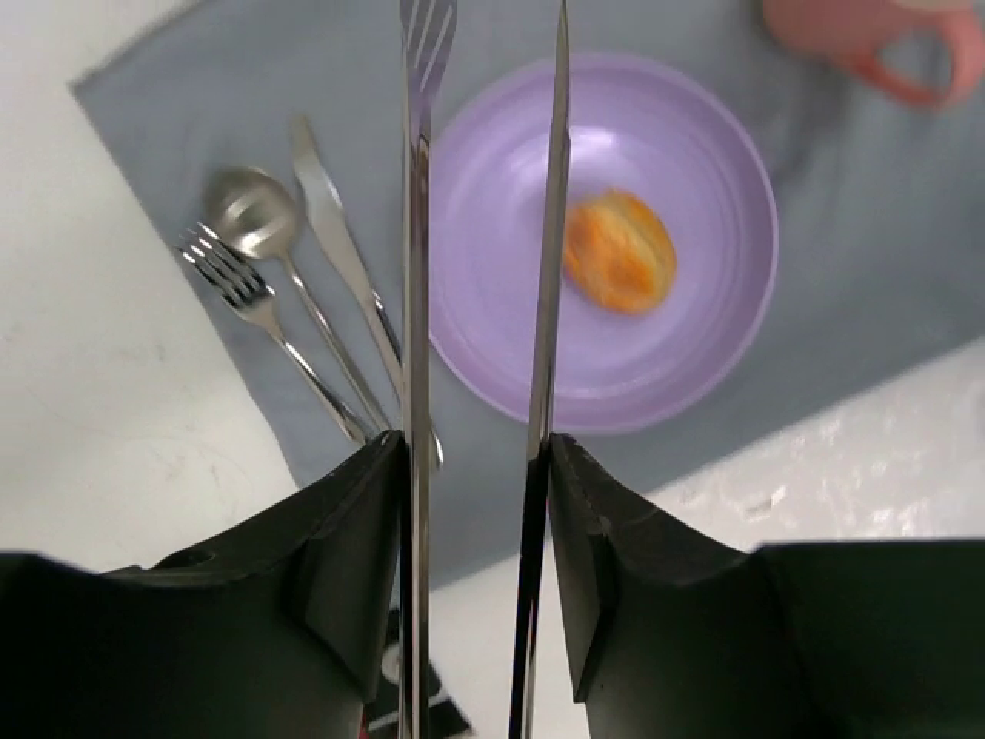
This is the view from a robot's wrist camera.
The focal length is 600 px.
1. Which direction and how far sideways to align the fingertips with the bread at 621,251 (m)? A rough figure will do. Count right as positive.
+0.07
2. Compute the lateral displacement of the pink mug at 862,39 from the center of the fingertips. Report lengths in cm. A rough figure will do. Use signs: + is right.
+18
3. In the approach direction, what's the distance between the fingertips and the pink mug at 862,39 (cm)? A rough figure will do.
22
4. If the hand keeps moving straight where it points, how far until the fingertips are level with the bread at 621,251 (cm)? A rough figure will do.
15
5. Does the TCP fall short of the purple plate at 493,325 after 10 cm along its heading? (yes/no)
Yes
